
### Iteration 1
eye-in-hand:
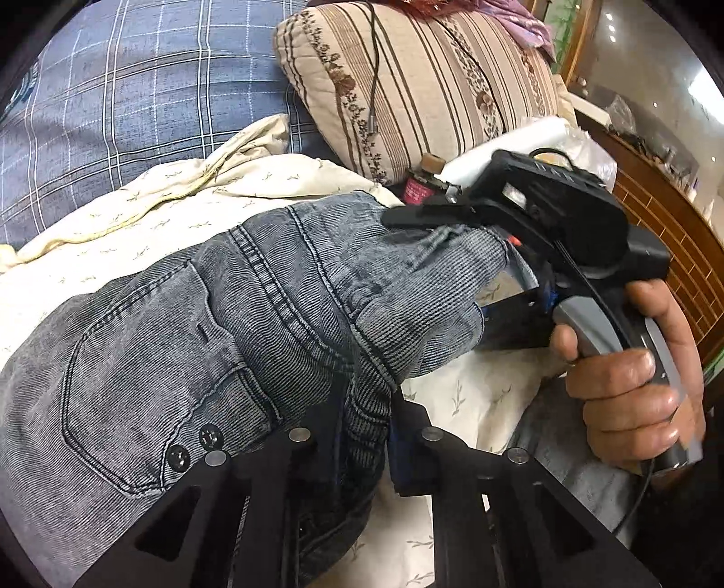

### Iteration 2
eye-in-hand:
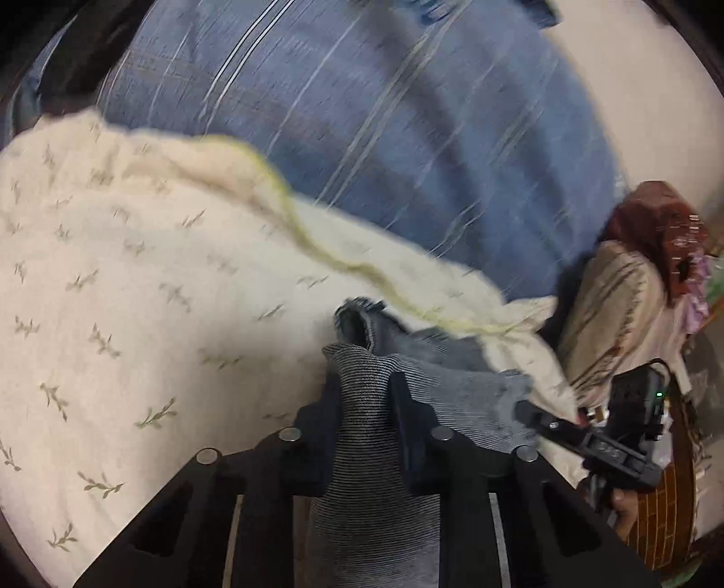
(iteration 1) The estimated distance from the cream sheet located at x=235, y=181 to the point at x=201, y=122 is 4.7 inches.
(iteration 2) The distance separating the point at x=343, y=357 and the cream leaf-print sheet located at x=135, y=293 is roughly 5.1 inches.
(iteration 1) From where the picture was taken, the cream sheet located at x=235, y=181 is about 11.2 inches away.
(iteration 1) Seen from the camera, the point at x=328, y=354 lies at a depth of 4.3 inches.
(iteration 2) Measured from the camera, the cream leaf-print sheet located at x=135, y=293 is 4.9 inches away.
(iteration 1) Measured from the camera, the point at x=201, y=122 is 10.6 inches away.
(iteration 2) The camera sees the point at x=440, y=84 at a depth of 7.4 inches.
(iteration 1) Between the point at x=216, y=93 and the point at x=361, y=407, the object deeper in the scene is the point at x=216, y=93.
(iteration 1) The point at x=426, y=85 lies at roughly 11.6 inches from the camera.
